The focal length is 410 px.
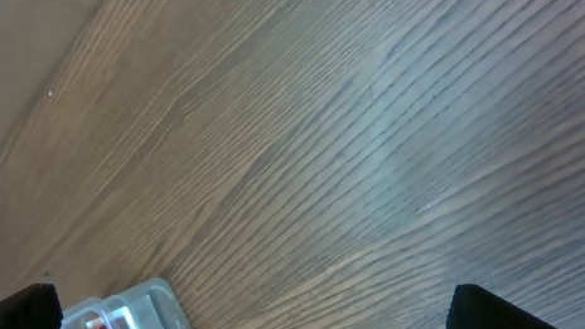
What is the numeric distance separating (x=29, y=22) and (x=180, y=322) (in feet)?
1.193

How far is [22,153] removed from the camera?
52.0 cm

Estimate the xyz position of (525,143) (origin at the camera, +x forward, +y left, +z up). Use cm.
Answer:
(31.0, -16.5, 1.5)

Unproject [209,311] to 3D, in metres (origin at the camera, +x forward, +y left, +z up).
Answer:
(0.432, 0.089, -0.157)

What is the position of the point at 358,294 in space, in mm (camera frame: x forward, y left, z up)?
(369, -57, -114)

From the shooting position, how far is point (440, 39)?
0.322 m

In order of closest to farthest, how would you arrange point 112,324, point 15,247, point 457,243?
point 457,243
point 112,324
point 15,247

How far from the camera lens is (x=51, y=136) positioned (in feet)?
1.624

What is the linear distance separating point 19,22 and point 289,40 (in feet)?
0.944

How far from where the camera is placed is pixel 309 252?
382 millimetres

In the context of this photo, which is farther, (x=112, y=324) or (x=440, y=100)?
(x=112, y=324)

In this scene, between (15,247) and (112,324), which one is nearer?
(112,324)

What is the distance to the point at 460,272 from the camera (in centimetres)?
33.7

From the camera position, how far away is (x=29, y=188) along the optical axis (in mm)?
522

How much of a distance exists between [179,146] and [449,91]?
0.259 m

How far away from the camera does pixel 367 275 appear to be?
364 mm

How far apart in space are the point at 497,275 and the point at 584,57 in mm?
164

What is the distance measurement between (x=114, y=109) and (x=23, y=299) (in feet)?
1.349

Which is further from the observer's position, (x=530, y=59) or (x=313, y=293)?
(x=313, y=293)

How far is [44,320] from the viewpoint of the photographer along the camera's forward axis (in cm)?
8.5

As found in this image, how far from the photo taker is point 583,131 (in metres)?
0.297

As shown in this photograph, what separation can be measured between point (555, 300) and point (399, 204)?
12.5 centimetres

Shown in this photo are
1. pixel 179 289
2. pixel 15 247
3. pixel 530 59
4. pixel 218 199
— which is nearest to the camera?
pixel 530 59
